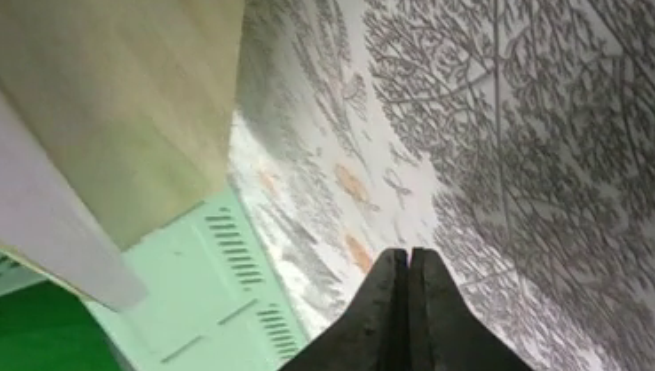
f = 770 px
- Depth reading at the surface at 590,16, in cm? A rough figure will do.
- about 9 cm
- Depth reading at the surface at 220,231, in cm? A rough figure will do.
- about 41 cm
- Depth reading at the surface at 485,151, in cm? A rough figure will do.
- about 13 cm
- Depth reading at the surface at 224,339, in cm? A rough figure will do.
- about 45 cm
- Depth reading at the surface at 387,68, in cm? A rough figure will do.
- about 15 cm
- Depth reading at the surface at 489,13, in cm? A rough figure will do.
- about 11 cm
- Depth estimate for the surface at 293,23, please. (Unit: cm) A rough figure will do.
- about 19 cm
